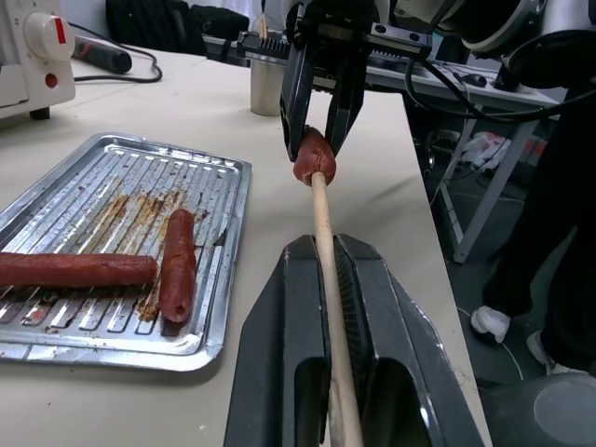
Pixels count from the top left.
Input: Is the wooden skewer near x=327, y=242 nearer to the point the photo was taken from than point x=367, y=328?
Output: no
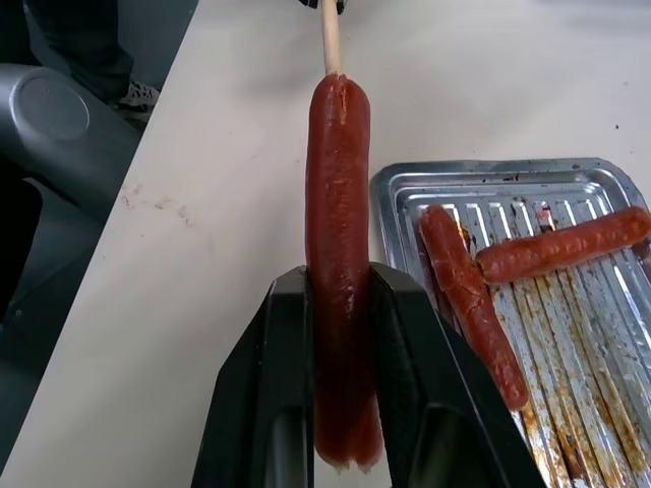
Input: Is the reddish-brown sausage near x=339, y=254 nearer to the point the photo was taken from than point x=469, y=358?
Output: no
